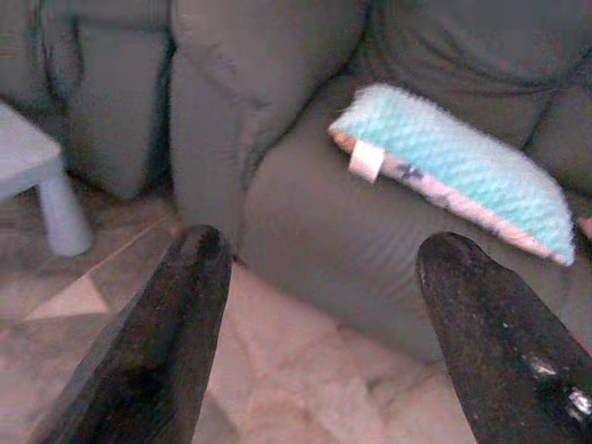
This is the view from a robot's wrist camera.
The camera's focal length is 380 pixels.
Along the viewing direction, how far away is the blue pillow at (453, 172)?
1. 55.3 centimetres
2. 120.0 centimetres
1
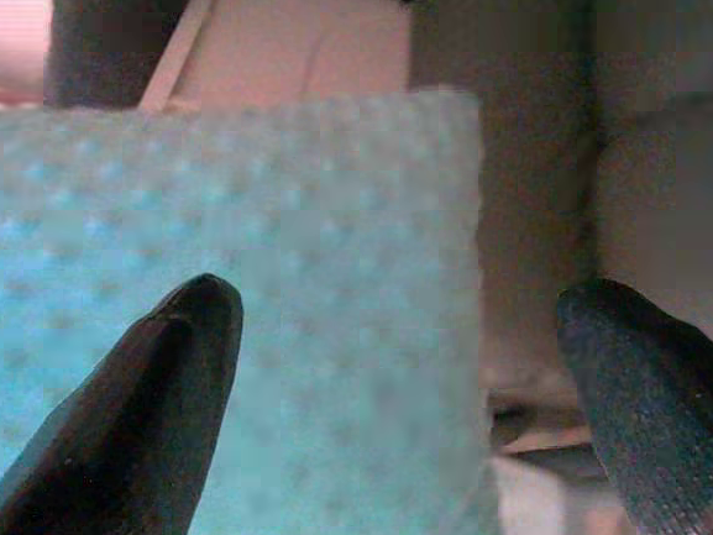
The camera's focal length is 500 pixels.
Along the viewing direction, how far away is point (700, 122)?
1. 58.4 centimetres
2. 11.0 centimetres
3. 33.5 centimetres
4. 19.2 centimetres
3
